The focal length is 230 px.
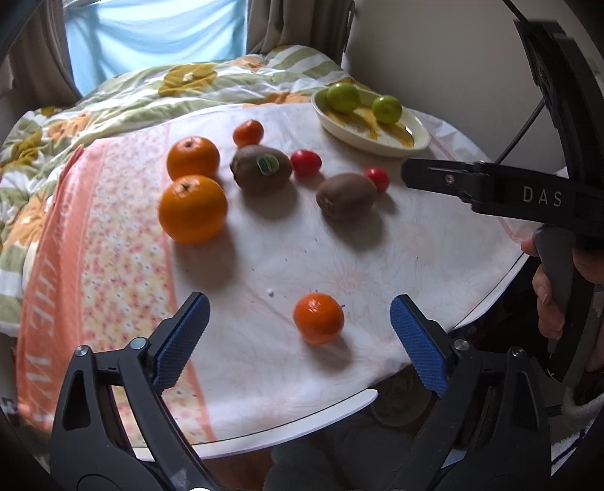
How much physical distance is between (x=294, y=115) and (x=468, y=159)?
33.0 centimetres

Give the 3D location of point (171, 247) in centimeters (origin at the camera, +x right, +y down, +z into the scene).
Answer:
(-11.6, 1.5, 18.5)

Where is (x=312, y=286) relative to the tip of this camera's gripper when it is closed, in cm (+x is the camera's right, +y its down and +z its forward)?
(0.9, 1.0, 5.4)

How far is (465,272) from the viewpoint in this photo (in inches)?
8.33

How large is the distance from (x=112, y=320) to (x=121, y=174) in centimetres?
18.4

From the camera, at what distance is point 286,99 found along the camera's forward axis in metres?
0.726

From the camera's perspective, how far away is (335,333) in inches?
5.57

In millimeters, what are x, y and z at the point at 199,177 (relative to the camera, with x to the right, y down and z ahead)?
(-83, -44, 175)

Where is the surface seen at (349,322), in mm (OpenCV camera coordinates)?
(38, 72, 170)

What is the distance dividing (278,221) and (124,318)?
0.551 feet

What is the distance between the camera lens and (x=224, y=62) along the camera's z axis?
0.949 meters

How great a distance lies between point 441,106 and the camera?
751mm

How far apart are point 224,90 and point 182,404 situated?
86.4 cm

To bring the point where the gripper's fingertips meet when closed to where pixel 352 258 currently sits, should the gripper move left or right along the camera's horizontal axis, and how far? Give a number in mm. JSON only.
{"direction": "right", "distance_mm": 46}

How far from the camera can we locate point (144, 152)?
24.9 cm

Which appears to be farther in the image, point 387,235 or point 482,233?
point 482,233

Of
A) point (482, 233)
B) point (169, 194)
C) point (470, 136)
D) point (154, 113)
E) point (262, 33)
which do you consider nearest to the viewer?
point (169, 194)

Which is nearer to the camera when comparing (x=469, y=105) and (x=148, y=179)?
(x=148, y=179)

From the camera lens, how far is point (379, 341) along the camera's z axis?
16.3 centimetres

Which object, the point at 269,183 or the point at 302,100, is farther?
the point at 302,100

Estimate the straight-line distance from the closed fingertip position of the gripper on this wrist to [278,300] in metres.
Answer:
0.051

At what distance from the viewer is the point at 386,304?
183mm

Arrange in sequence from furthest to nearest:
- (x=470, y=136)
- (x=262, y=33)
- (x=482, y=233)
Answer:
1. (x=262, y=33)
2. (x=470, y=136)
3. (x=482, y=233)

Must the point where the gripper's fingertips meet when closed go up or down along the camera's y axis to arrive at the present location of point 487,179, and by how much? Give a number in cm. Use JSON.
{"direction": "up", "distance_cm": 5.3}

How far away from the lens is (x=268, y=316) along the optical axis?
0.544 feet

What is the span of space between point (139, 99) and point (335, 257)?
0.953 m
